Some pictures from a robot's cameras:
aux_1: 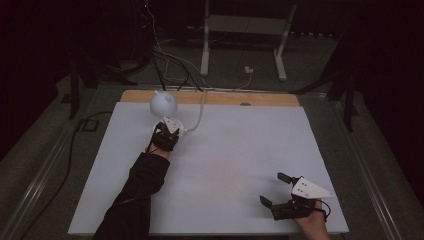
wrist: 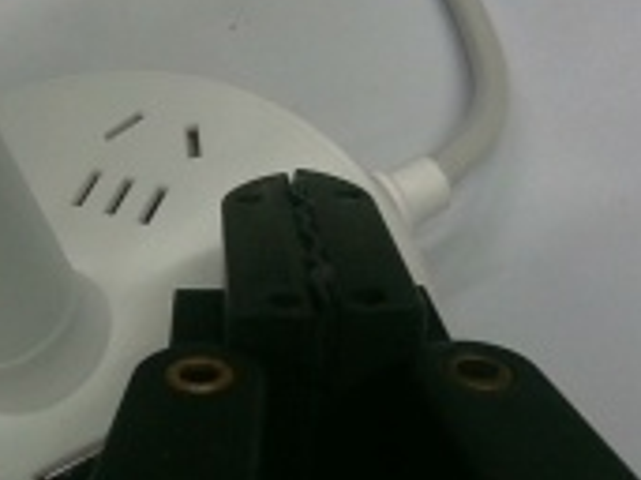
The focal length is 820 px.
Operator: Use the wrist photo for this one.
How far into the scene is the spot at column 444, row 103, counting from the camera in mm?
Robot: 178 millimeters
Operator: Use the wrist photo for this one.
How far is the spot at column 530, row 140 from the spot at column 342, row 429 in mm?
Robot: 107 millimeters
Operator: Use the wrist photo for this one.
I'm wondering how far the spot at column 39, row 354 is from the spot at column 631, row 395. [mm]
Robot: 94 millimeters
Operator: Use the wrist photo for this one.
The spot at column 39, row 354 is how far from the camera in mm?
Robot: 107 millimeters
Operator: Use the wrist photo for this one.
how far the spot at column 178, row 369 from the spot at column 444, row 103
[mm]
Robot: 120 millimeters
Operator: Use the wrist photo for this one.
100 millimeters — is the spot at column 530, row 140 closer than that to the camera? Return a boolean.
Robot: false
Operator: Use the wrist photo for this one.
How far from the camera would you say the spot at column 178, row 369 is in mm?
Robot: 72 millimeters
